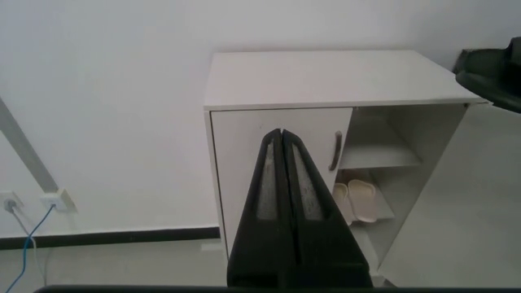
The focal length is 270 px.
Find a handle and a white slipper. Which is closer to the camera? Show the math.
Handle: at (339, 133), depth: about 43.6 cm
White slipper: at (362, 190), depth: about 75.2 cm
Compare the depths: 43.6 < 75.2
Closer: handle
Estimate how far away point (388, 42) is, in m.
0.613
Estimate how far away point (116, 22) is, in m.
0.539
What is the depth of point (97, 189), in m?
0.805
